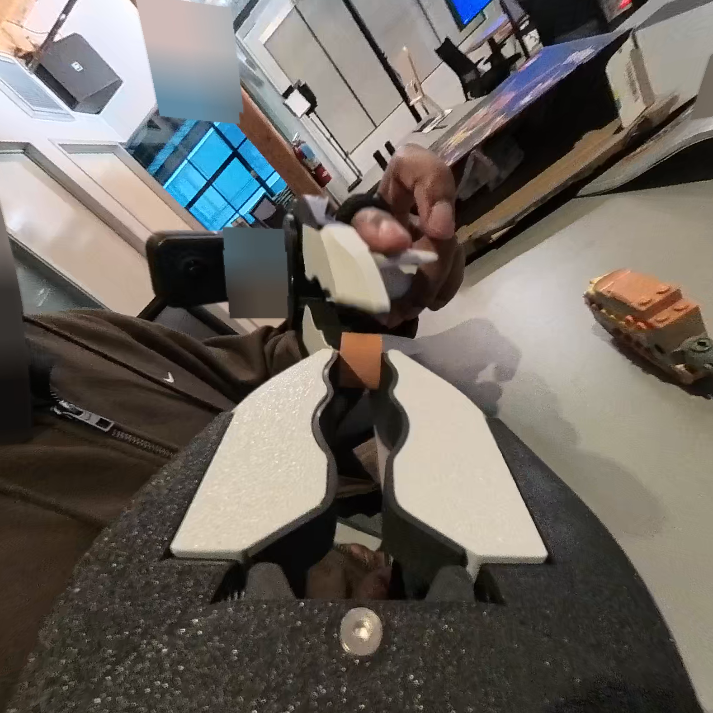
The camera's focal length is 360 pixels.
<question>How distant is the brown jacket at (92, 413) from the small brown brick at (359, 365)?</question>
<answer>255 mm.</answer>
<question>Find the distance between the surface at (406, 537) and the camera.</question>
<answer>69 mm.</answer>
<question>I want the one farther from the camera, the brown jacket at (92, 413) or the surface at (330, 303).</question>
<answer>The brown jacket at (92, 413).</answer>
<question>From where this photo was taken, how far away is the small brown brick at (359, 365)?</question>
<answer>127 mm.</answer>
<question>Which one's nearer, the surface at (94, 301) or the grey table at (585, 460)?</question>
<answer>The grey table at (585, 460).</answer>
<question>What is the depth value of the surface at (586, 487)?</question>
<answer>172 mm.</answer>
